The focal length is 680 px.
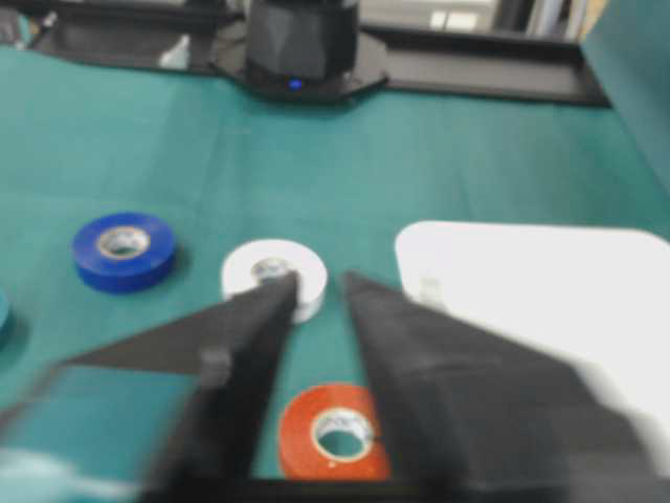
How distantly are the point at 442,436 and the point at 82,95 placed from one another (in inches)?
27.95

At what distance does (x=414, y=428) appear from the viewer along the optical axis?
0.08 metres

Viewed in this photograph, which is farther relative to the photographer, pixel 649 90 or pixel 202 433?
pixel 649 90

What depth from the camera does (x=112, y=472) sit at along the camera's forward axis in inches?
3.04

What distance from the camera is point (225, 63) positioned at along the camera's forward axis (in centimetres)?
76.1

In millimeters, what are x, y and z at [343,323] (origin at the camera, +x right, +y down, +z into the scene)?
(10, 45, 490)

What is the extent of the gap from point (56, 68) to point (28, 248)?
31.3 cm

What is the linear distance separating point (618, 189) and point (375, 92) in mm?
284

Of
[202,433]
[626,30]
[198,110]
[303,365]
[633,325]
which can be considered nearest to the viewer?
[202,433]

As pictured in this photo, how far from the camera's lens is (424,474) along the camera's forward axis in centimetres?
7.8

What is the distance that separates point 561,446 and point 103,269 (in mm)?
446

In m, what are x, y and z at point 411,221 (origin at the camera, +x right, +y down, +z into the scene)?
(0.071, -0.035, 0.592)

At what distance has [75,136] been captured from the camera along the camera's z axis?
64.5 cm

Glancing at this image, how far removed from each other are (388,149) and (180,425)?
62.5 cm

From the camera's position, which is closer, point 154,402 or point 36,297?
point 154,402

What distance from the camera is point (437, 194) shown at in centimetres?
63.0

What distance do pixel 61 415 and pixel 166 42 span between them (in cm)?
81.4

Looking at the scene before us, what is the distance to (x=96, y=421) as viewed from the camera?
78 mm

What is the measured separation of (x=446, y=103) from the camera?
77.5 centimetres

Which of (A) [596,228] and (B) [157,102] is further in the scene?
(B) [157,102]

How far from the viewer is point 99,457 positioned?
7.7 cm

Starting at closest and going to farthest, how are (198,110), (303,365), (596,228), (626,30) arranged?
(303,365), (596,228), (198,110), (626,30)

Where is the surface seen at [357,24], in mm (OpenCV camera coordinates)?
(30, -265, 762)
